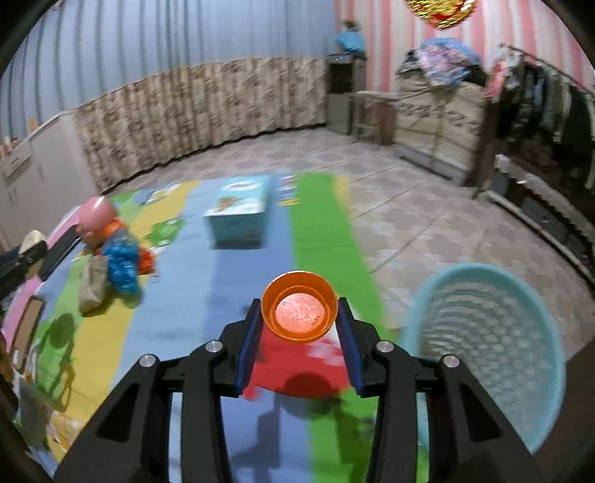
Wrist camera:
Calculate the distance from the orange cap at pixel (299,311) to point (347,281).
14 cm
Point (131,213) — depth?
36 cm
